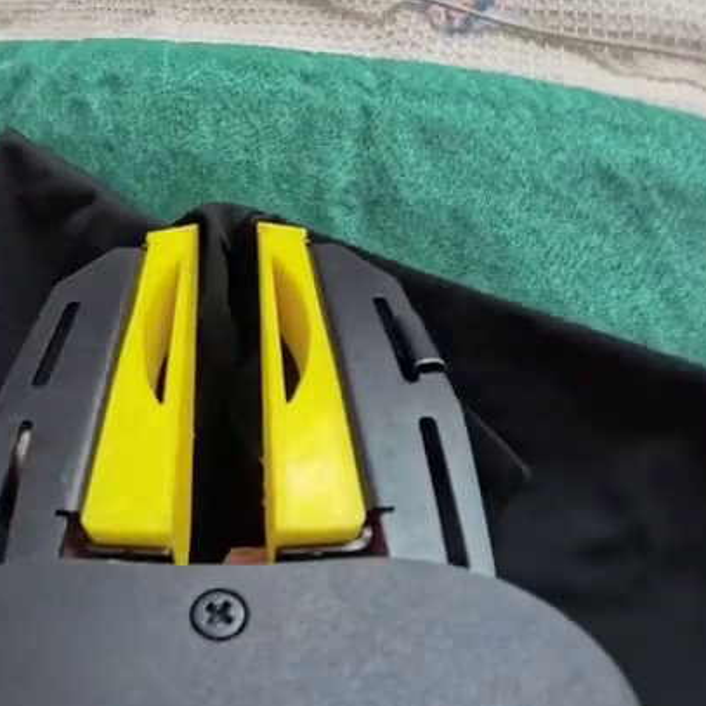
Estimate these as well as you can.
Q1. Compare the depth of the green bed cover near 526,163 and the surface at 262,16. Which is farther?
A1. The surface at 262,16

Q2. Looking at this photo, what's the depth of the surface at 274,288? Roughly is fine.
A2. 10 centimeters

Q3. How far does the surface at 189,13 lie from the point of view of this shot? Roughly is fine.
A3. 30 centimeters

